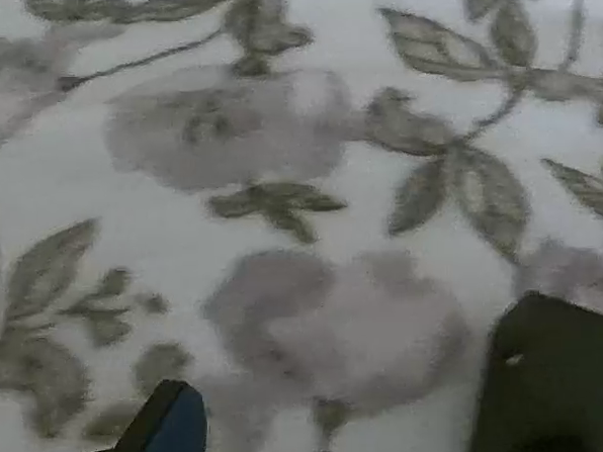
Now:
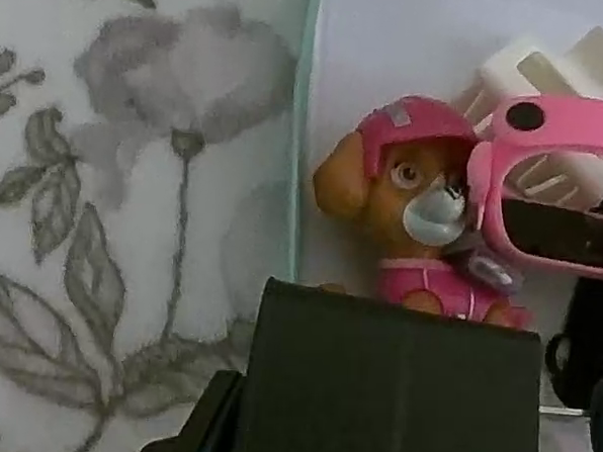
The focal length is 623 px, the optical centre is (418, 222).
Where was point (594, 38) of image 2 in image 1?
out of view
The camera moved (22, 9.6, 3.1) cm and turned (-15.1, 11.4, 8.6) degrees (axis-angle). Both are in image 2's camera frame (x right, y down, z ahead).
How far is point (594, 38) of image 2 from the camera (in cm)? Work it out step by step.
In image 1: out of view, so can't triangulate
Depth by eye ≈ 18.1 cm
